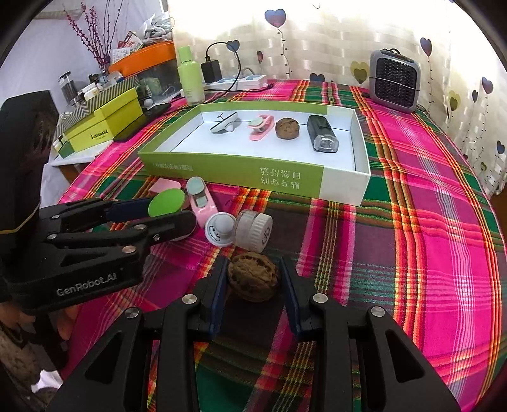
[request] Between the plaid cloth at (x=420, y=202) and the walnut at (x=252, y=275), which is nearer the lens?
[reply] The walnut sits closer.
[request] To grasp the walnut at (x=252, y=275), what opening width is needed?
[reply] It's about 0.030 m across.
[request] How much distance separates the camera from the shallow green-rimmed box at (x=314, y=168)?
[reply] Around 0.136 m.
